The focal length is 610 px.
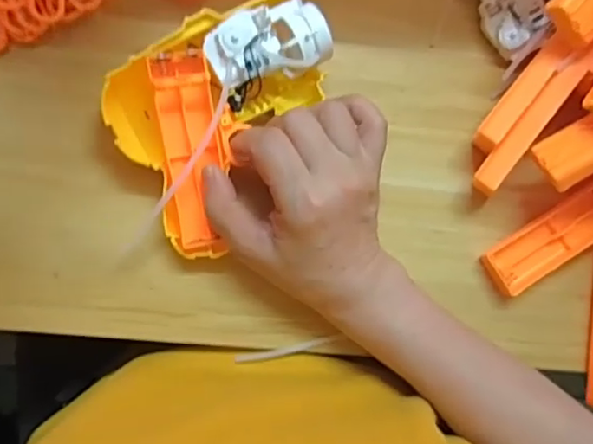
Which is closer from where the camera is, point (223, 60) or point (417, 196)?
point (223, 60)

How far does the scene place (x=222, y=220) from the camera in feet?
1.124

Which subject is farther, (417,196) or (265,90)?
(417,196)

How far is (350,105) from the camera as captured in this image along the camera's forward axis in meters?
0.352

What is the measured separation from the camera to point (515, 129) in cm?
37.9

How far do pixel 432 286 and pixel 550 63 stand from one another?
156 millimetres

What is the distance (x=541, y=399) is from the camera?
35.1 centimetres

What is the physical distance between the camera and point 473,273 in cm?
41.0

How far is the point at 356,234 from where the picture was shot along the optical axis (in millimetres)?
346

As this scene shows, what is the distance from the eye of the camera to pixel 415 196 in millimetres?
409

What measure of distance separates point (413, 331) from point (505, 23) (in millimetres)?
208

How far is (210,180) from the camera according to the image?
1.132 ft

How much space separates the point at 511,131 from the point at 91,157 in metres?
0.259

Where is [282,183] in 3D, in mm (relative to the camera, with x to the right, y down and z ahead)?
(-8, -20, 320)

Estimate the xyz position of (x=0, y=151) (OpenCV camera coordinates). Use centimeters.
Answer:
(-17.8, -4.2, 36.1)

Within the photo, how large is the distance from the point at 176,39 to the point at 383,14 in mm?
142

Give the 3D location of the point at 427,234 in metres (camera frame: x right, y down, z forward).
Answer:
(0.087, 0.009, 0.408)

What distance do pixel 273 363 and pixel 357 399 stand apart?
0.066 metres

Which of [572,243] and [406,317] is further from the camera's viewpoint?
[572,243]

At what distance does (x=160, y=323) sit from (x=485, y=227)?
0.224 metres

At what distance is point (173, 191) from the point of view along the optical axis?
1.144 feet
